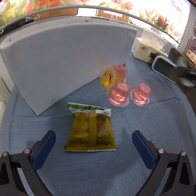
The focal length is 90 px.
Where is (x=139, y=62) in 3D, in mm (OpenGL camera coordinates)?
(155, 136, -308)

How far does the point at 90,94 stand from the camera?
0.174 meters

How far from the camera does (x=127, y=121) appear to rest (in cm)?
15.0

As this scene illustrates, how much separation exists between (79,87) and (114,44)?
11.3 centimetres

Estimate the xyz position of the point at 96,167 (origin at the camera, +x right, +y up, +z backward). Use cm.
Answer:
(-0.1, -9.2, -9.7)

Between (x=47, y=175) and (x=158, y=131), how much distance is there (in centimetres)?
20.1

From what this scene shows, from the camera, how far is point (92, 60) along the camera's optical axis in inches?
5.96

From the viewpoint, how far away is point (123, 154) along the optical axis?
0.373 ft

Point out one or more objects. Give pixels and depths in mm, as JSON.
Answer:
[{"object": "yellow jelly cup", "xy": [108, 78], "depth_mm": 175}, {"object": "white box", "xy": [66, 63], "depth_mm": 113}, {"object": "yellow-green snack packet", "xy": [91, 129], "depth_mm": 113}]

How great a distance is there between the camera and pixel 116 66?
199mm

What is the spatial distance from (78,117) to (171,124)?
0.203 m

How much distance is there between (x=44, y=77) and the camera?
0.100 meters

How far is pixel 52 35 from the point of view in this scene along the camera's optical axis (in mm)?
71

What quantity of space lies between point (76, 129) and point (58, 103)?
6.7cm

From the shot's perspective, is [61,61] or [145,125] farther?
[145,125]

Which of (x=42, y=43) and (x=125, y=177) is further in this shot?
(x=125, y=177)

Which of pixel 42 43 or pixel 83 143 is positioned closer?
pixel 42 43

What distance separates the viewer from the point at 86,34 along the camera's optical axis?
0.102 metres
